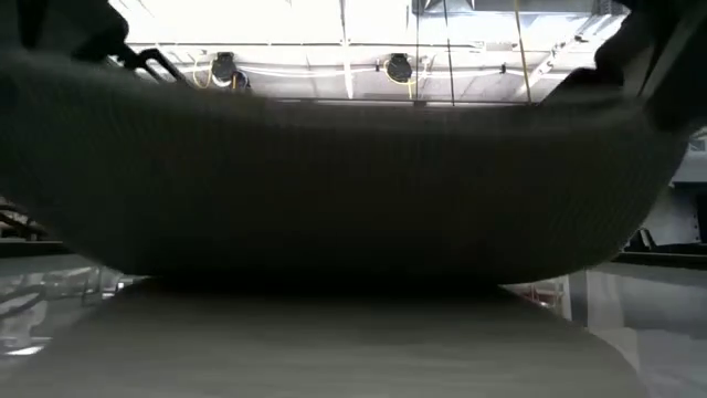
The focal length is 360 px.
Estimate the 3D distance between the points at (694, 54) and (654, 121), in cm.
2.9
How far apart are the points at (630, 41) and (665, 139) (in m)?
0.07
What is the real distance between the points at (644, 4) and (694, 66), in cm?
8.7
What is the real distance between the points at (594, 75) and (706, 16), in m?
0.09
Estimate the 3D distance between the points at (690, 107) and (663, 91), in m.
0.01
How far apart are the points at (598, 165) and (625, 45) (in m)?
0.08
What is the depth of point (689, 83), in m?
0.12
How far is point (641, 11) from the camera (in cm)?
18.5
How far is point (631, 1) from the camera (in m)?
0.18
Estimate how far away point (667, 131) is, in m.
0.12
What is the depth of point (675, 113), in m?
0.12
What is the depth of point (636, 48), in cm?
15.7
